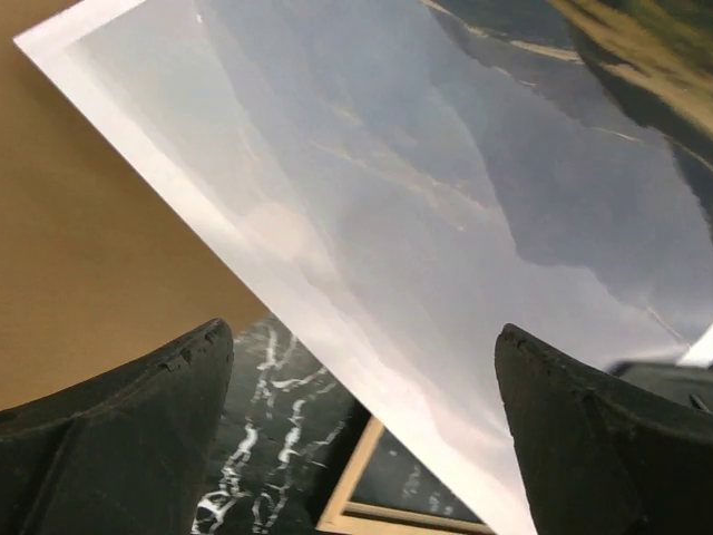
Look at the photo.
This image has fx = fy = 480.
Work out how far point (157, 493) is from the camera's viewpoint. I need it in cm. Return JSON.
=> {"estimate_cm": 10}
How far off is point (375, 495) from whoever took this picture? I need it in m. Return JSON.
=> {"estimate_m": 0.42}
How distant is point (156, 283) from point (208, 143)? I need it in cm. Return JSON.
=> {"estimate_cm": 9}
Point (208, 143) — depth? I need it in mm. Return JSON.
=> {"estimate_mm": 292}
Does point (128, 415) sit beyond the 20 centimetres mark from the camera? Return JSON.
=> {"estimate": false}
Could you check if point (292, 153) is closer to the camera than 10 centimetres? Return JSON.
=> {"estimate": false}
